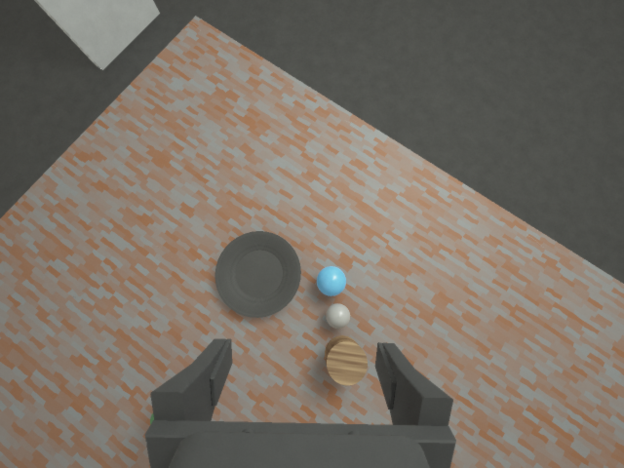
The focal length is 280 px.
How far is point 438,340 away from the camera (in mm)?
470

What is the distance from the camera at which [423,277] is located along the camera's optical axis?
1.609ft

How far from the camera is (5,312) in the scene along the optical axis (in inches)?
18.60

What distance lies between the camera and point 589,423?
44.7cm

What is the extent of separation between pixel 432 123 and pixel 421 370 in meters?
1.486

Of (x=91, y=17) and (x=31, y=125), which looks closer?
(x=91, y=17)

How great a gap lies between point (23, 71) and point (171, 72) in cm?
183.3

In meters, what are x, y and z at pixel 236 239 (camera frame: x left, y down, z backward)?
(0.129, 0.009, -0.486)

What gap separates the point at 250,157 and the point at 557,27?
2278 mm

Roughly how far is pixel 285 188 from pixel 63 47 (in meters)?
2.069

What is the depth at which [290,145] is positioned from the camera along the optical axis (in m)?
0.537

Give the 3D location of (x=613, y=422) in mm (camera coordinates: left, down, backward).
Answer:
(-475, 297, -448)

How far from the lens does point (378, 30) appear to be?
1705mm

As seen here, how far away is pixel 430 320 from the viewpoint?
1.563 ft

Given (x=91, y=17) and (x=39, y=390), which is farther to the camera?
(x=91, y=17)

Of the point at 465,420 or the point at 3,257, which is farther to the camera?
the point at 3,257

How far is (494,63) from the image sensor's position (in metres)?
1.666
